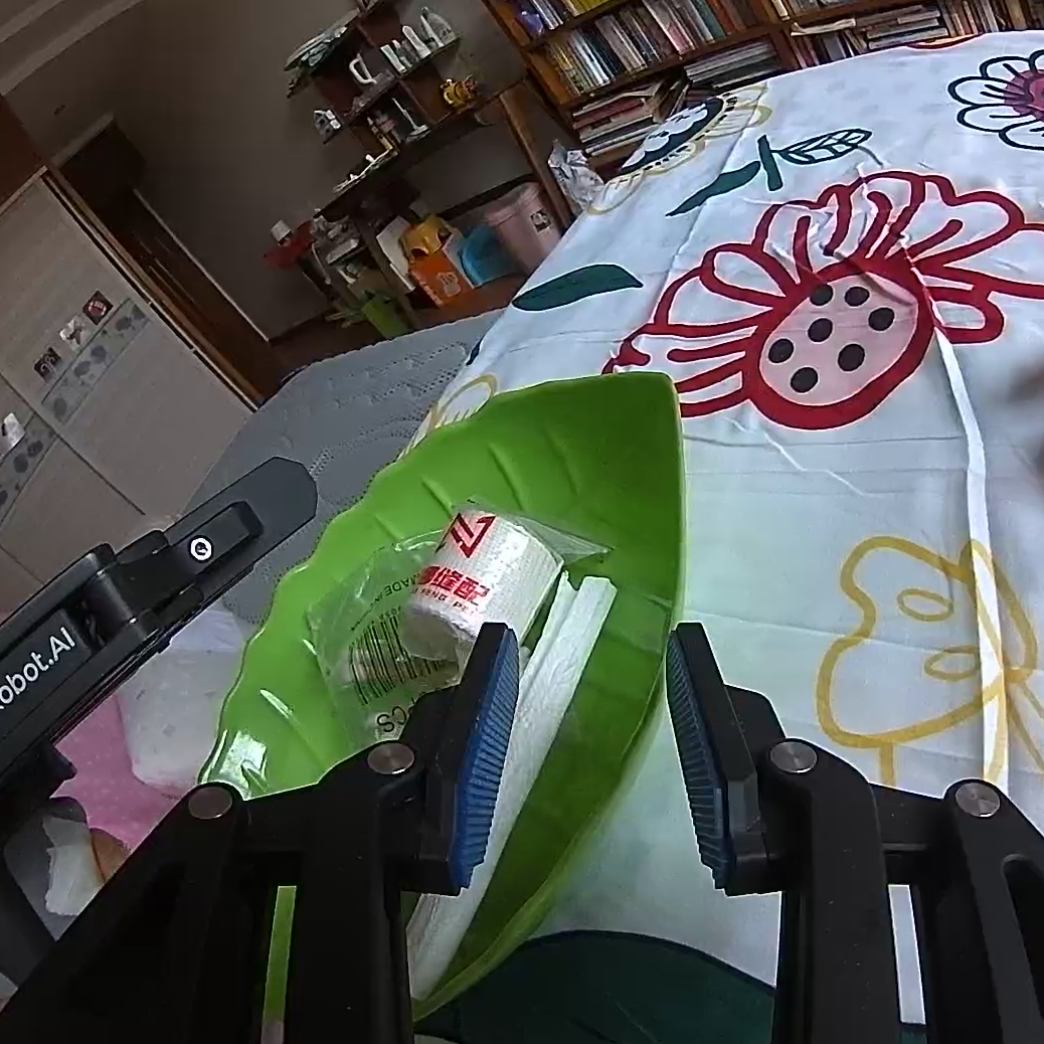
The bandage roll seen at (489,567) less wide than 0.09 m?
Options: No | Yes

Yes

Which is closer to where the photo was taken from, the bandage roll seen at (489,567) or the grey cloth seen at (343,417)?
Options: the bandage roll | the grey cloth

the bandage roll

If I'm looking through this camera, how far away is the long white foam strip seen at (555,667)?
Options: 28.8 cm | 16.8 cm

16.8 cm

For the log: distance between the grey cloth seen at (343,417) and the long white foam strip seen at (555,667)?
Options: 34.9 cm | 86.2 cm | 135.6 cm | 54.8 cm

135.6 cm

